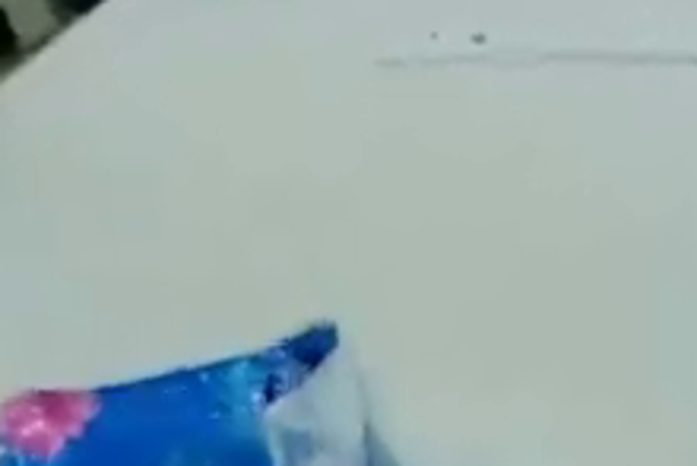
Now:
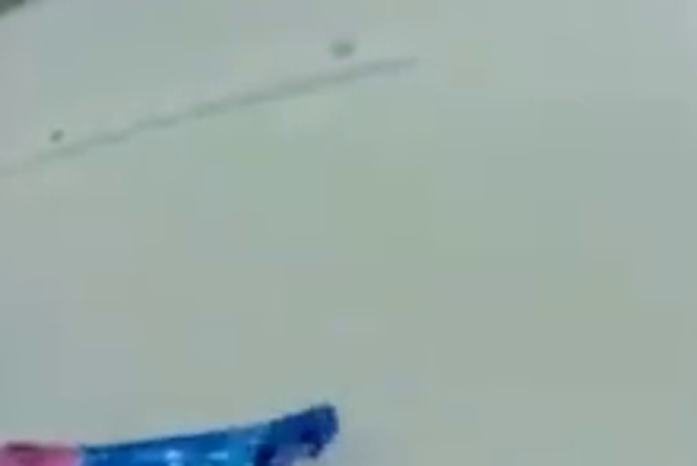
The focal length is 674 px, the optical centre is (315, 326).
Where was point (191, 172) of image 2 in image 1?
[687, 123]
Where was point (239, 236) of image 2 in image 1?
out of view
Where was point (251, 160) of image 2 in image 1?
out of view
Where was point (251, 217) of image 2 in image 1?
out of view
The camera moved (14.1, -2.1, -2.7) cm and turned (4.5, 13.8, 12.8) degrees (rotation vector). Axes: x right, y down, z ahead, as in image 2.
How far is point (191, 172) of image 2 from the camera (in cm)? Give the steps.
Same point in image 1: (687, 123)
Lens distortion: too large to triangulate
Estimated depth ≈ 32.8 cm
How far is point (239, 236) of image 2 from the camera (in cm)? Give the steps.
Same point in image 1: out of view, so can't triangulate
Estimated depth ≈ 27.7 cm
